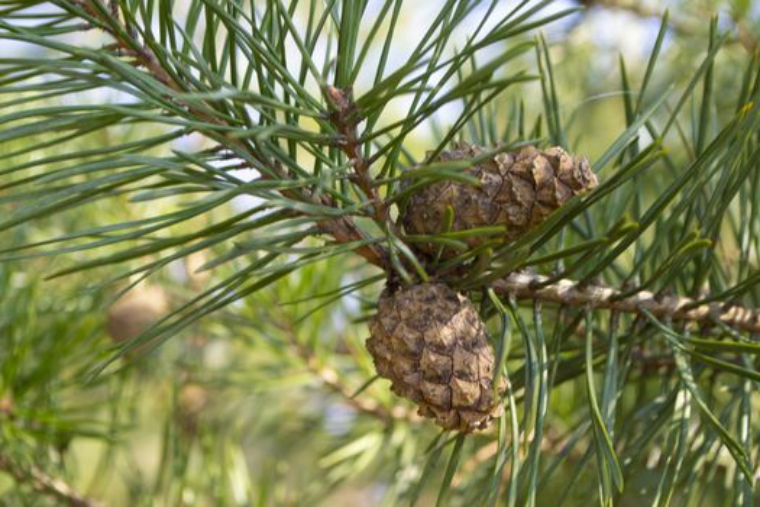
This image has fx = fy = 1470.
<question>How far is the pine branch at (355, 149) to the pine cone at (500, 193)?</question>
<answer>Straight line: 37 millimeters.</answer>
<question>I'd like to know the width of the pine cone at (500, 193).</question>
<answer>Something like 23 millimeters.</answer>
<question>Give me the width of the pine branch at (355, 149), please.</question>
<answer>4 millimeters wide.</answer>
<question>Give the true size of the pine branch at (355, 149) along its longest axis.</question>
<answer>Approximately 34 millimeters.</answer>
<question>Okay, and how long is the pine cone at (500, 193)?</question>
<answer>I'd say 46 millimeters.</answer>
